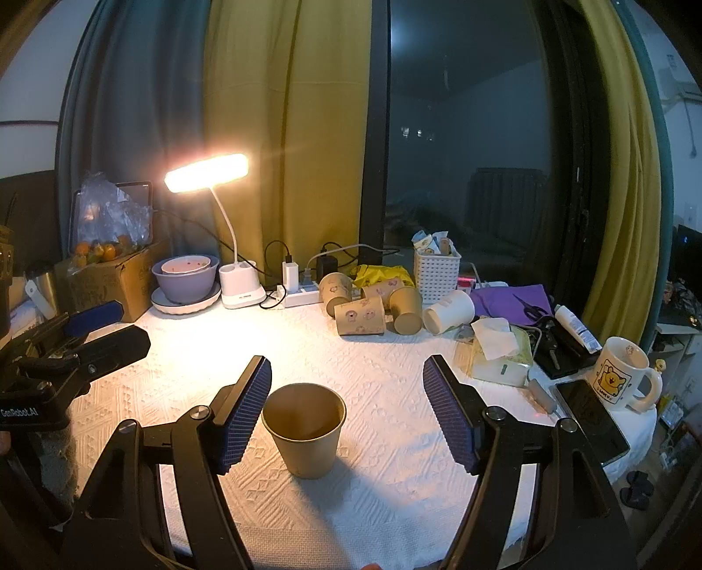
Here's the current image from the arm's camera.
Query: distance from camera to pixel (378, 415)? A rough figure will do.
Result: 30 centimeters
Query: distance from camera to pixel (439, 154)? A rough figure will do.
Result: 69 centimeters
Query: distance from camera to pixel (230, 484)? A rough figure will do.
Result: 19 centimeters
